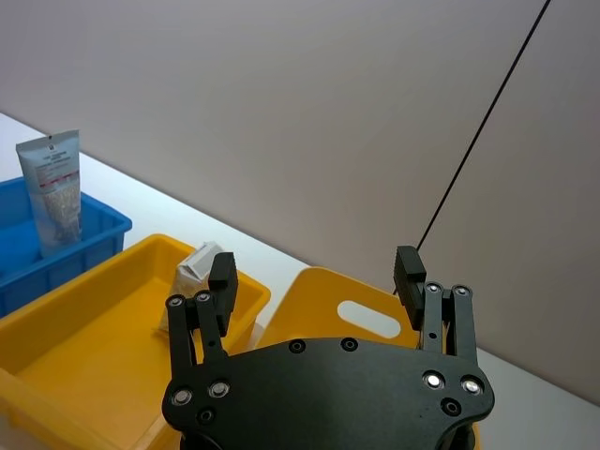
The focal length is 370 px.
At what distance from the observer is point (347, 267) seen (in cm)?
63.5

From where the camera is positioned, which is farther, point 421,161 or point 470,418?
point 421,161

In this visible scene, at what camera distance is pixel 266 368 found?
0.113 m

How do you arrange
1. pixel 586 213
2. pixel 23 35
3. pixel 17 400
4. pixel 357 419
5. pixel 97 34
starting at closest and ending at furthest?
pixel 357 419 < pixel 17 400 < pixel 586 213 < pixel 97 34 < pixel 23 35

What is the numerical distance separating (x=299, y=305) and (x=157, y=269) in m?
0.204

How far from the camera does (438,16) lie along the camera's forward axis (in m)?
0.431

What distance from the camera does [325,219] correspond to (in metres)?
0.613

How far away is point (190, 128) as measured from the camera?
2.120 feet

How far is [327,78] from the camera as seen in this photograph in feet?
1.695

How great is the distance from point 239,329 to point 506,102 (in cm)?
40.8

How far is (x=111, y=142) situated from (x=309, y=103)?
43.8 centimetres

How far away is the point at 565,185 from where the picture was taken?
44.3 centimetres

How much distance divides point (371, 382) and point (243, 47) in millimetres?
552

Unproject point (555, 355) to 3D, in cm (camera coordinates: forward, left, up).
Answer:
(53.6, -37.3, -19.4)

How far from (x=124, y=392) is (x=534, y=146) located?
0.538m

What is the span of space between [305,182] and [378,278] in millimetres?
203

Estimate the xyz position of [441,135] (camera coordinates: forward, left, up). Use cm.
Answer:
(48.6, -18.5, 11.7)

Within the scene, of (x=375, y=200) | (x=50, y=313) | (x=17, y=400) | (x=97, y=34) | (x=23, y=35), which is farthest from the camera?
(x=23, y=35)

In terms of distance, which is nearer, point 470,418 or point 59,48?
point 470,418

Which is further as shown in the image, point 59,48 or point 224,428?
point 59,48

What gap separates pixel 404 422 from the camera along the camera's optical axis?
0.312 ft

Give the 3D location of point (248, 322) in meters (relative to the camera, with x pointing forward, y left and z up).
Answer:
(0.406, 0.058, -0.109)

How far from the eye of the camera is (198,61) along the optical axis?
58.7cm
